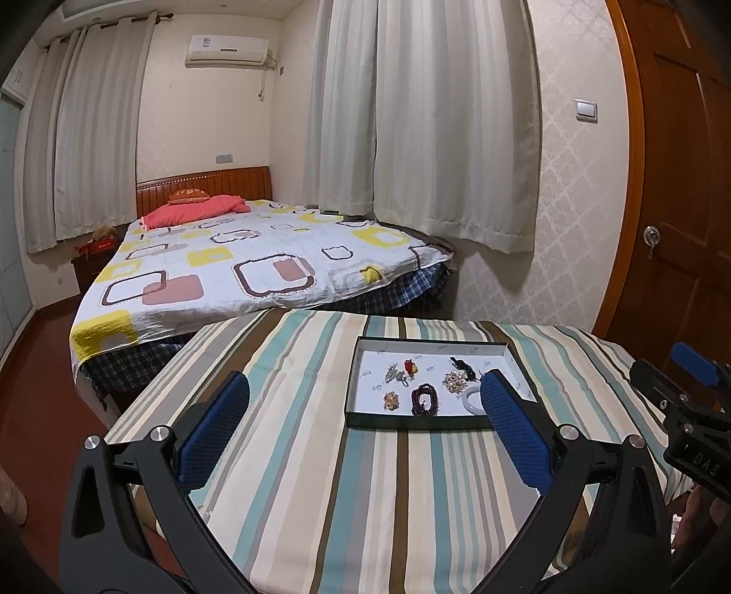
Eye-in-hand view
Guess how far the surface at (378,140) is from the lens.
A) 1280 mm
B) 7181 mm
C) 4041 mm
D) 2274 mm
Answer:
A)
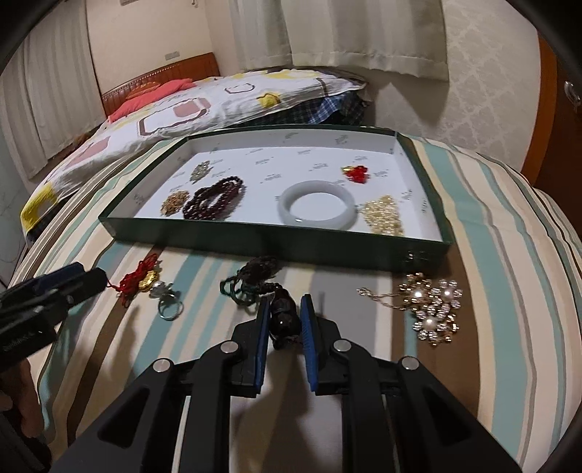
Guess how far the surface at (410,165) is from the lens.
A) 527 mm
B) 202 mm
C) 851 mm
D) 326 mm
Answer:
B)
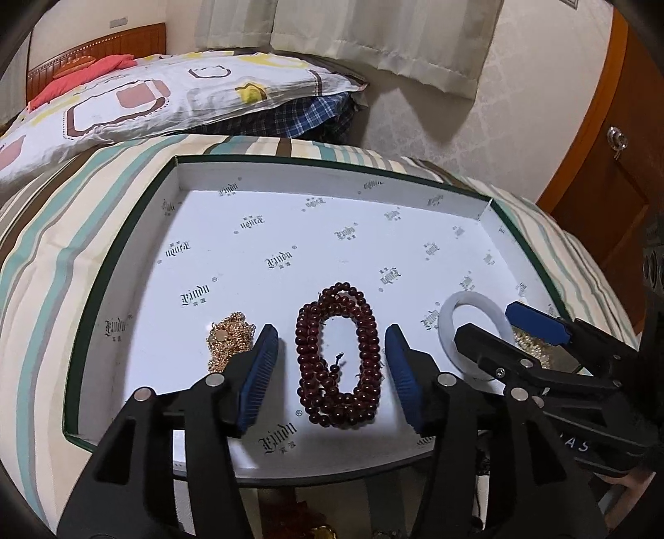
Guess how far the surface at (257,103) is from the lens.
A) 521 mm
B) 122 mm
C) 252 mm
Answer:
A)
